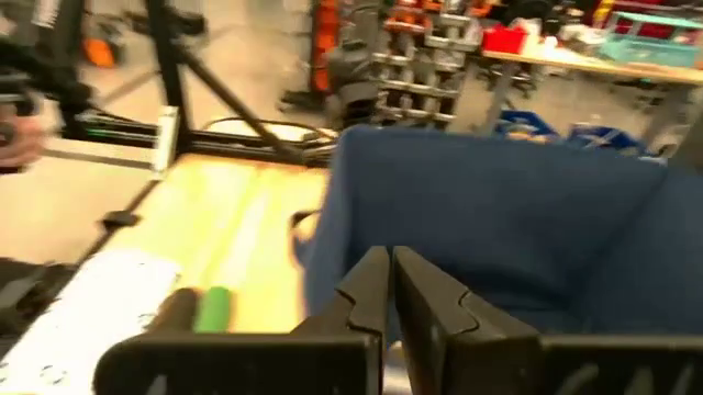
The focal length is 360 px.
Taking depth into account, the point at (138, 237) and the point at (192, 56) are 0.341 m apart.
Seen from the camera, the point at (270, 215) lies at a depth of 0.640 m.
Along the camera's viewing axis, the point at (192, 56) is 0.654 m out.
